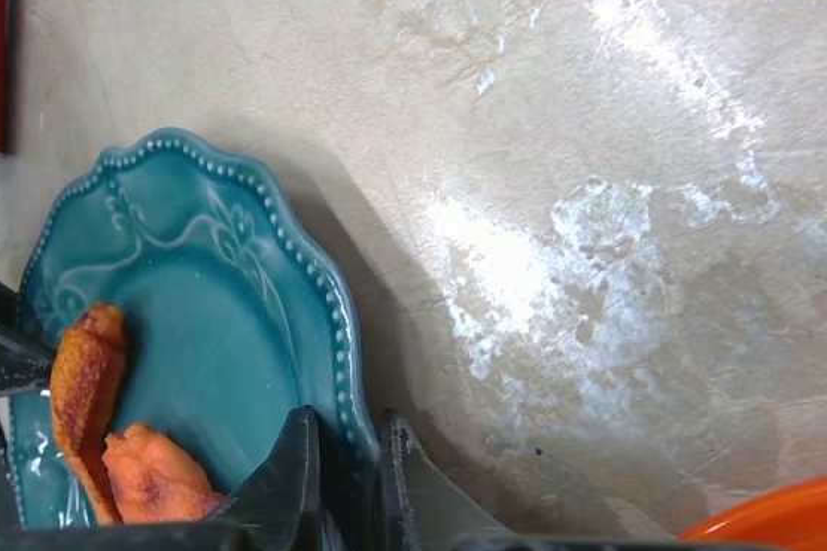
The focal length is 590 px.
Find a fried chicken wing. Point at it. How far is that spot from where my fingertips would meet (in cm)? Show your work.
Where the fingertips would meet: at (356, 422), depth ≈ 14.9 cm
Fried chicken wing: at (90, 364), depth ≈ 20.2 cm
Forward = object depth − fingertip depth = 20.2 − 14.9 = 5.3 cm
Right of the fingertips ≈ -9.3 cm
Down from the fingertips ≈ -1.4 cm
Total distance = √(forward² + right² + down²) = √(5.3² + (-9.3)² + (-1.4)²) = 10.8 cm
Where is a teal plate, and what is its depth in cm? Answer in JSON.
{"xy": [179, 231], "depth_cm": 18.6}
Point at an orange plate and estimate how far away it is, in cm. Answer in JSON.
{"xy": [786, 520], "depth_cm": 9.0}
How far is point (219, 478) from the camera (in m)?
0.179
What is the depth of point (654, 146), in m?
0.113
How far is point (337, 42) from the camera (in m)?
0.161
